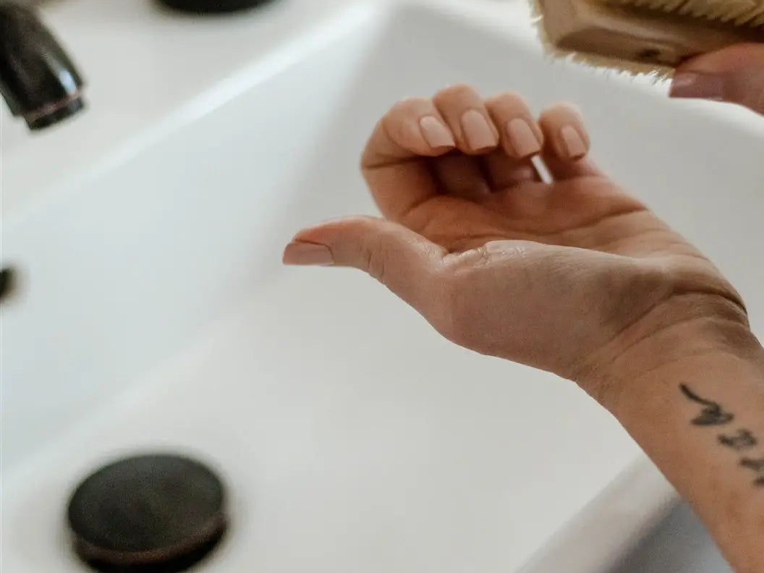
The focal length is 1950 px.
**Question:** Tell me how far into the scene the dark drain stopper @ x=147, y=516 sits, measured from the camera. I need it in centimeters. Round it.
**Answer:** Roughly 80 cm from the viewpoint.

